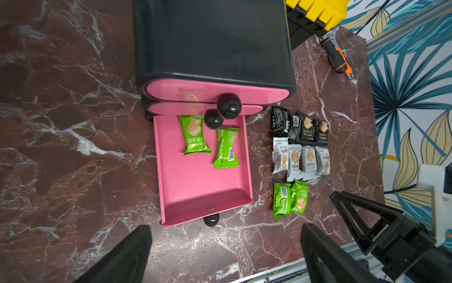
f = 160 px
Going 89 millimetres along the direction the fingers point: short of the pulled-out pink drawer at (195, 193) still? Write 1 for yes and 0 for no.
Answer:
1
Align with the pulled-out pink drawer at (195, 193): left or right?
Answer:
The pulled-out pink drawer at (195, 193)? left.
